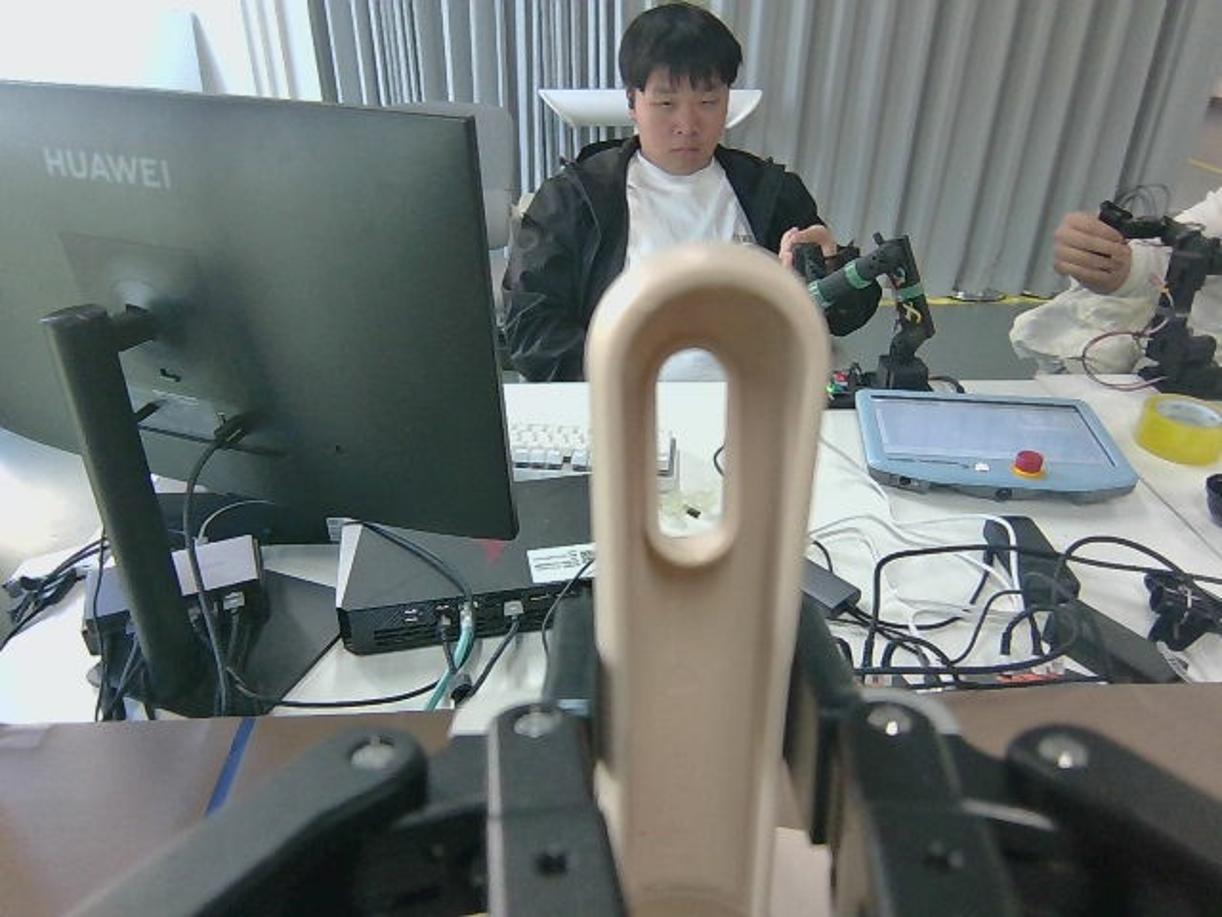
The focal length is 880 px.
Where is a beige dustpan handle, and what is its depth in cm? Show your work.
Pixel: (697, 610)
Endpoints: (598, 579), (799, 579)
Span in pixels = 799 - 598 = 201 px
True span ≈ 3.0 cm
Depth = focal length · true span / span in pixels = 880 · 3.0 / 201 = 13.1 cm
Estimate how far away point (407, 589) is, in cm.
78.2
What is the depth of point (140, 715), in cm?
69.6
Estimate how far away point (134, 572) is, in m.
0.661
